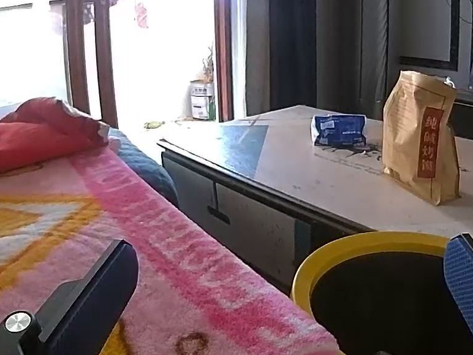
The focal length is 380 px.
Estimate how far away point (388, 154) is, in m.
0.833
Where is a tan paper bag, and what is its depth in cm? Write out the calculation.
Position in the image: (416, 140)
Opposite edges: (420, 73), (420, 197)
Size in the image = 197 - 73 = 124 px
Physical size ≈ 25.2 cm
Distance from the camera = focal length × physical size / size in the image = 380 × 25.2 / 124 = 77.2 cm
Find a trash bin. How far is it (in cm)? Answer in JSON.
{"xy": [376, 289], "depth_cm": 44.5}
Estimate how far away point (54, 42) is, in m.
1.489
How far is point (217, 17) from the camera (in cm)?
204.8
